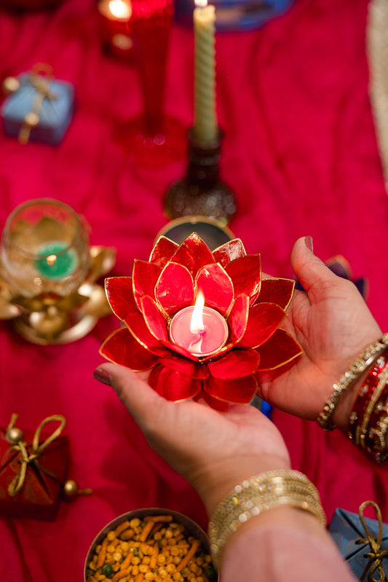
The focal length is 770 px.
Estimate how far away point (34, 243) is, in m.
0.673
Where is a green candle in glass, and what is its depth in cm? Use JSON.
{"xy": [56, 260], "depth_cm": 63.2}
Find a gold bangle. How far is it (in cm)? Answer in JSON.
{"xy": [259, 502], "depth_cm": 47.3}
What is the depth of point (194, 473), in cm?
50.5
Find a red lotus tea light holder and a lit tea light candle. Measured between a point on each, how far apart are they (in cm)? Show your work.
Red lotus tea light holder: pixel (205, 341), depth ≈ 53.4 cm
Lit tea light candle: pixel (199, 329), depth ≈ 52.7 cm
Gap across the image ≈ 1.0 cm
Depth gap = 53.4 - 52.7 = 0.7 cm
Straight-line distance = √(gap across the image² + depth gap²) = √(1.0² + 0.7²) = 1.2 cm
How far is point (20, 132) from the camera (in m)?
0.771
